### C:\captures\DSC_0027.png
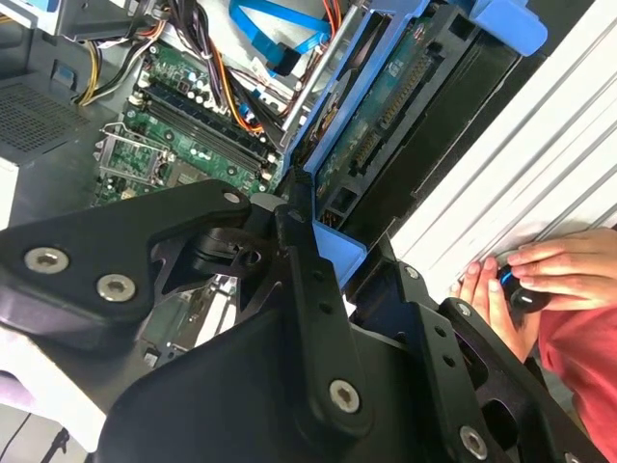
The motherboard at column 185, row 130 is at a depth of 397 mm.
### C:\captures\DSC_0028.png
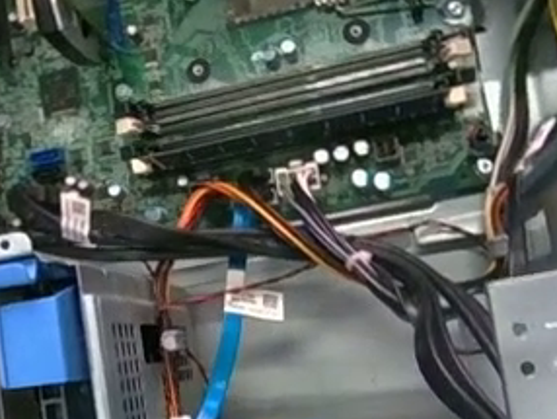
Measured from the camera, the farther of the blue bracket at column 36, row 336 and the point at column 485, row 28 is the point at column 485, row 28.
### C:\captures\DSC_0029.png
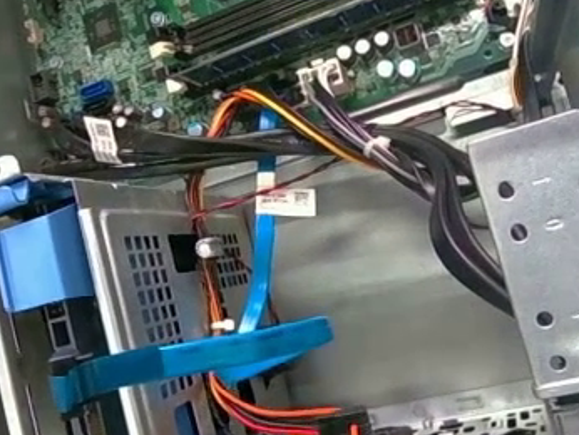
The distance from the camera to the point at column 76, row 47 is 360 mm.
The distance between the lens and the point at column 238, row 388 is 267 mm.
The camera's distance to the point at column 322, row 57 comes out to 312 mm.
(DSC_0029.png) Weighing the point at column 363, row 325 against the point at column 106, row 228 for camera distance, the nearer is the point at column 106, row 228.
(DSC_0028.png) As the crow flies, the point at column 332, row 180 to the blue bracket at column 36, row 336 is 175 mm.
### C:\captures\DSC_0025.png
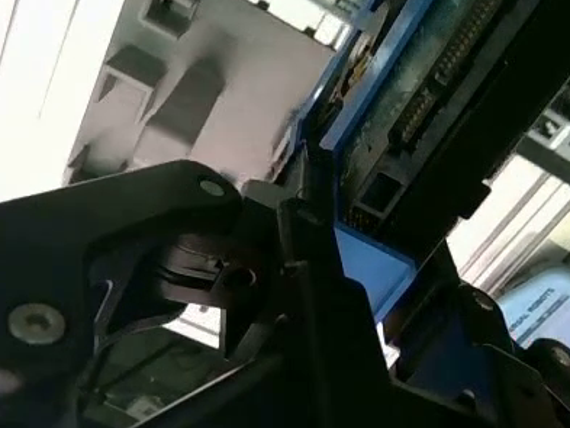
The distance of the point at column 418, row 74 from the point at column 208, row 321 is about 517 mm.
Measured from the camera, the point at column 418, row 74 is 122 mm away.
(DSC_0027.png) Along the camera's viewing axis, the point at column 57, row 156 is 329 mm out.
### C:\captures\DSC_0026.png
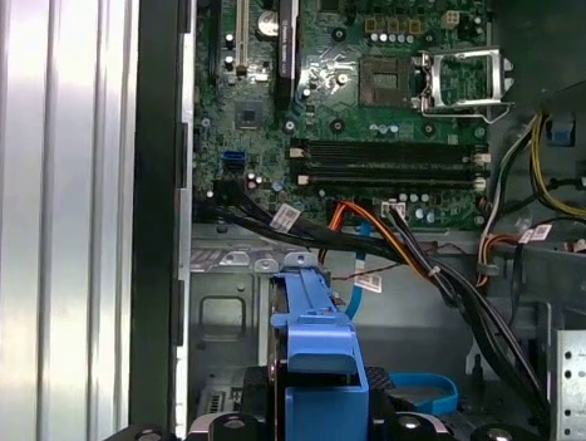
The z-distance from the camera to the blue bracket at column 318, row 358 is 130 mm.
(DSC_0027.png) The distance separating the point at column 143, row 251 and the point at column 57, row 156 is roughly 322 mm.
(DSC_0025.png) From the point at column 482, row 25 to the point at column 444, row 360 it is 65 mm.
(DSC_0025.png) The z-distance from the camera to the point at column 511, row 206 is 512 mm.
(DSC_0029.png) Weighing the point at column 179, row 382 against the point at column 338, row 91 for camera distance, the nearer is the point at column 179, row 382.
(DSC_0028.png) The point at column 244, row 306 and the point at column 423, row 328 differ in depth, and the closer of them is the point at column 423, row 328.
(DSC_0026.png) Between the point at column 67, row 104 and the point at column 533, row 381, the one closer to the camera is the point at column 533, row 381.
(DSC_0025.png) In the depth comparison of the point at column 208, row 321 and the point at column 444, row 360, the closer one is the point at column 444, row 360.
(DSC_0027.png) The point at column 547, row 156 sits 409 mm from the camera.
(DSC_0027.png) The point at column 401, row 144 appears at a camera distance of 114 mm.
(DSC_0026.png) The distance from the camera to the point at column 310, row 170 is 384 mm.
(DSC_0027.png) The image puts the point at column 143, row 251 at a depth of 75 mm.
